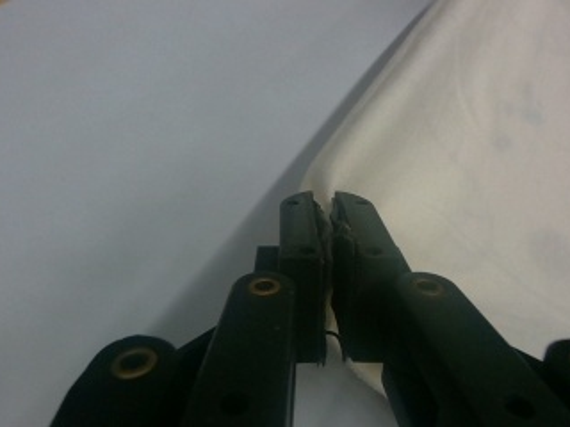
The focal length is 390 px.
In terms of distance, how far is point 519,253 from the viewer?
0.163m

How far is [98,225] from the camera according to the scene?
0.497 feet

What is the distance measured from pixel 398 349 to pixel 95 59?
201 mm

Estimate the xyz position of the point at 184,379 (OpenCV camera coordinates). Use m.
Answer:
(-0.016, 0.027, 0.062)

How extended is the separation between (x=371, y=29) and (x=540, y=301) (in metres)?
0.170

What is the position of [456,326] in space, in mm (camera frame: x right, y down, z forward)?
(28, 18, 62)

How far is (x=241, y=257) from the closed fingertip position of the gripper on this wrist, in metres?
0.046

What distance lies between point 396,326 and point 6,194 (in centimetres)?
15.9

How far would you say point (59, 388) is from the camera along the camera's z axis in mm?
122

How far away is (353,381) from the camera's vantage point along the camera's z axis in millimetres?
127

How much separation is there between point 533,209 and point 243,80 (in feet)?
0.495

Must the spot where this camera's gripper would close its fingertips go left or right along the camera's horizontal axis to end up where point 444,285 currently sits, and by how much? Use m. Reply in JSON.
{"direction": "right", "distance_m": 0.020}

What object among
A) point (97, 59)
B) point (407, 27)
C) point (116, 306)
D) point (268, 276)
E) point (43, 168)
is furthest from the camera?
point (407, 27)

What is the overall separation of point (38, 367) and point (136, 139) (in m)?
0.097

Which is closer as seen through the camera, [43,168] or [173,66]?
[43,168]

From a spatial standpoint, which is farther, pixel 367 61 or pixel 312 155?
pixel 367 61

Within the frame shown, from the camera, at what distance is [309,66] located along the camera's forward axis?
206mm

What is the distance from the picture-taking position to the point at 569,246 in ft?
0.547

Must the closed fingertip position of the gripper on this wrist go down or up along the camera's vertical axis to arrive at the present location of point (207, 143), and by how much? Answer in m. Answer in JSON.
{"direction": "up", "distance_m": 0.039}

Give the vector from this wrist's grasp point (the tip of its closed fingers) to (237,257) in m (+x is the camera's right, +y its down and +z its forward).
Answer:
(-0.028, 0.009, 0.036)

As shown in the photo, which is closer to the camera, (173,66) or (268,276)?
(268,276)

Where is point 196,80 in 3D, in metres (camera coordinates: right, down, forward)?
(-0.044, -0.067, 0.194)

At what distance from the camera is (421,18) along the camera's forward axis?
0.771 ft

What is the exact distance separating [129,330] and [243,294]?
3.15 inches

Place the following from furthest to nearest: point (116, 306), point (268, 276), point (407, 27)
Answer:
point (407, 27), point (116, 306), point (268, 276)

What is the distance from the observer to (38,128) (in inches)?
6.79

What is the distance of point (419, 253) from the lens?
15.8cm
